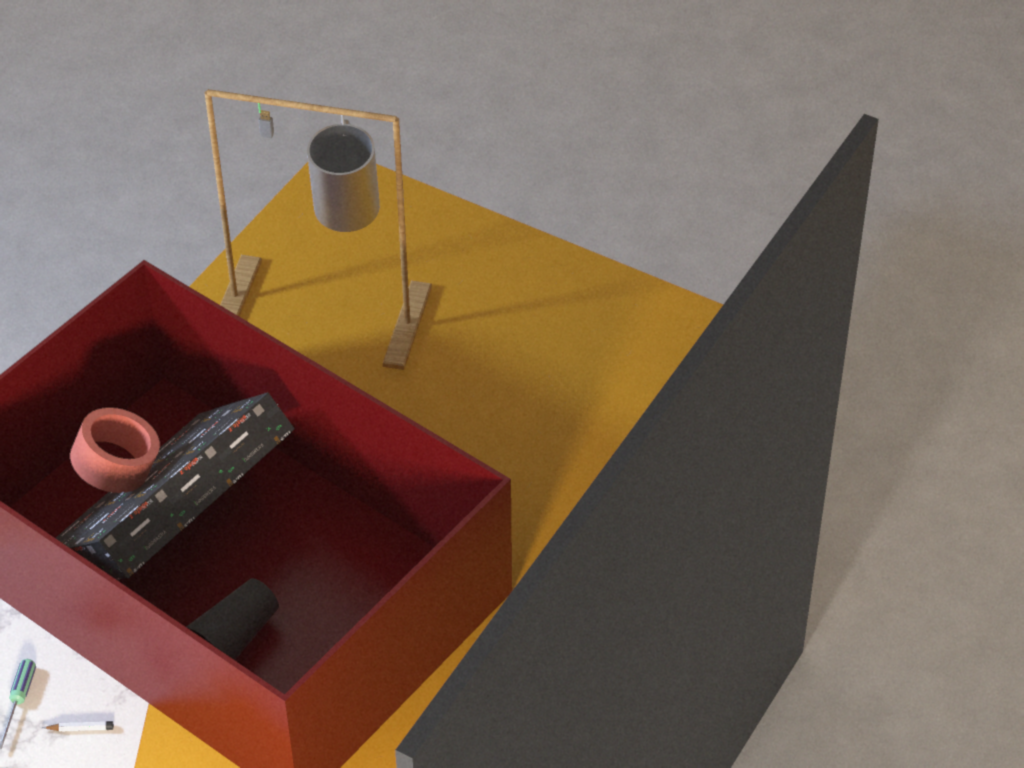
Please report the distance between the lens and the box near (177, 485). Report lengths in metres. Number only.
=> 2.88
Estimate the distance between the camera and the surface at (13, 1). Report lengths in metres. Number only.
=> 4.89
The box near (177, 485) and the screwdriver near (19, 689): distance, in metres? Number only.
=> 0.31
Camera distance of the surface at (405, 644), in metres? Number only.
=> 2.79
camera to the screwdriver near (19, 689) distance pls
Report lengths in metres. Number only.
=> 2.86
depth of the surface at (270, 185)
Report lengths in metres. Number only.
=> 4.51
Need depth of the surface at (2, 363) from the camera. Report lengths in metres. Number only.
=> 4.21
